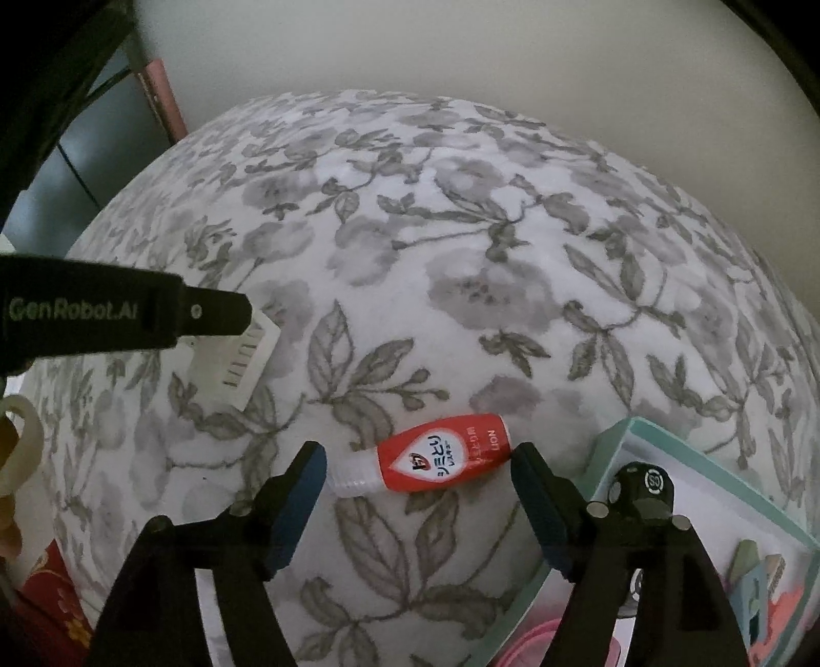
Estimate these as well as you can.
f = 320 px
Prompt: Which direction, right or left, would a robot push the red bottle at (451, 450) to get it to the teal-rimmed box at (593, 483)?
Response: Right

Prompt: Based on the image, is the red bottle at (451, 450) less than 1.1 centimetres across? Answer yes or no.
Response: No

